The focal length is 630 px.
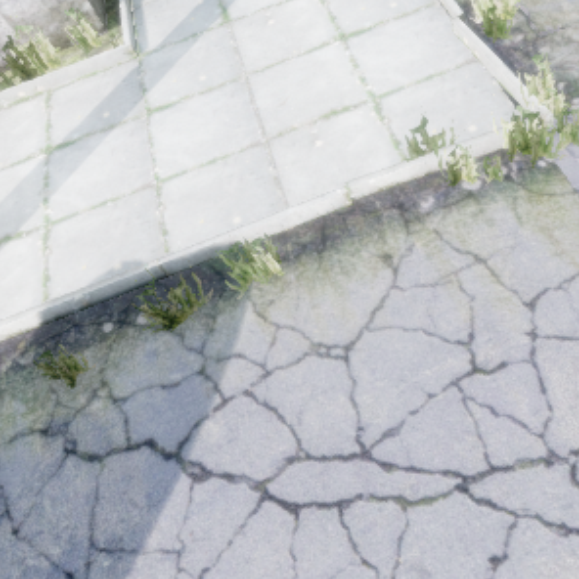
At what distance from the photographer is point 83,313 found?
5.03m

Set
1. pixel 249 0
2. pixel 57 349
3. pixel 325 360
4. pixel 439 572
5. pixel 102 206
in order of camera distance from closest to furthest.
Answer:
pixel 439 572 → pixel 325 360 → pixel 57 349 → pixel 102 206 → pixel 249 0

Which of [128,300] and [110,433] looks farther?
[128,300]

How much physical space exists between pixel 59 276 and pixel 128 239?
23.5 inches

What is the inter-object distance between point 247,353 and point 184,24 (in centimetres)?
428

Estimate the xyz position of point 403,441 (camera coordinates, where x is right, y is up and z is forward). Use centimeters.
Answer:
(69, -89, 362)

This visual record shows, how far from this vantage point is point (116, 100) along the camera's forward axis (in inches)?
256

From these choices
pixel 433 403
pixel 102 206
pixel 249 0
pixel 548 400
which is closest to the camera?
pixel 548 400

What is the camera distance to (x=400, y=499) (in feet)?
11.3

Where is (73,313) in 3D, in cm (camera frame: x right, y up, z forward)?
(-158, -18, 506)

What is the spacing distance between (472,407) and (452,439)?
0.22 m

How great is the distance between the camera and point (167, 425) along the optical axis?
423cm

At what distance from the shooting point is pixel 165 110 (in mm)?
6174

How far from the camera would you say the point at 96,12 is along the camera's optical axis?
23.6ft

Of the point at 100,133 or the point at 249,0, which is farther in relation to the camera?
the point at 249,0

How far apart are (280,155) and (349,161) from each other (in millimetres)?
629

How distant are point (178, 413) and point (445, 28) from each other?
4085 mm

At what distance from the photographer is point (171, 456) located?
13.4ft

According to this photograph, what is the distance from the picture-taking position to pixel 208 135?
5.76 metres

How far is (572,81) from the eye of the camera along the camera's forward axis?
15.5 feet

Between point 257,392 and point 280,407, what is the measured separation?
21cm

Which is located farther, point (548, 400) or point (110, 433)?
point (110, 433)

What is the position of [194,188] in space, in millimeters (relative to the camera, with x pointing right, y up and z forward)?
(-748, 849, 5423)
